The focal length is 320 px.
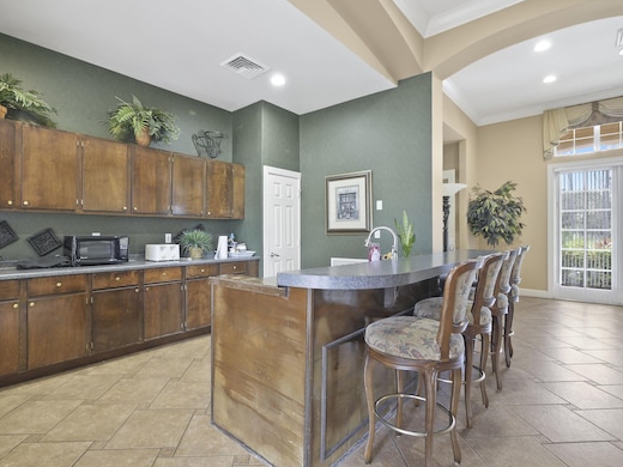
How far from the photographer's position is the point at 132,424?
77.2 inches

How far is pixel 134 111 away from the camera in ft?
11.0

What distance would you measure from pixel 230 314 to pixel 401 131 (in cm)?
333

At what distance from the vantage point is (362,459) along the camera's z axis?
1.71m

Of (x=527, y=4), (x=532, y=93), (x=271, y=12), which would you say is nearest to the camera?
(x=271, y=12)

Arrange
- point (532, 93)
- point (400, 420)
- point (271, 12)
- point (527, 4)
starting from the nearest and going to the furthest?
point (400, 420) < point (271, 12) < point (527, 4) < point (532, 93)

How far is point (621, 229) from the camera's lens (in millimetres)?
5542

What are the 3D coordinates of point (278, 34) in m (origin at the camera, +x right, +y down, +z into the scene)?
(-0.32, -1.87, 2.98)

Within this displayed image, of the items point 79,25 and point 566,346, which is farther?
point 566,346

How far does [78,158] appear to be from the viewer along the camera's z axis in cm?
298

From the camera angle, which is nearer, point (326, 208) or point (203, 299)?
point (203, 299)

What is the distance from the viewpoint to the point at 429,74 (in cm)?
386

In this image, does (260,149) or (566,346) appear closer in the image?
(566,346)

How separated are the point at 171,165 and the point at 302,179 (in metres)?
2.03

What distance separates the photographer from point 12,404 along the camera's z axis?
85.2 inches

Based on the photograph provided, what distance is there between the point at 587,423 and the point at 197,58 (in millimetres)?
4432

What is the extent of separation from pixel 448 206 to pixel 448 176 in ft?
2.76

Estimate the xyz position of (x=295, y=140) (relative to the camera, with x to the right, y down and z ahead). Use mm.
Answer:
(-273, -1468, 5024)

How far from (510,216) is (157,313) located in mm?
5821

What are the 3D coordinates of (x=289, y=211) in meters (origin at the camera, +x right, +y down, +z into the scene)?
(-0.36, -0.34, 4.90)

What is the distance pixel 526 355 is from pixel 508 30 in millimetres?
3255

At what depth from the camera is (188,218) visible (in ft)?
13.4

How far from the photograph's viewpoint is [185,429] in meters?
1.93
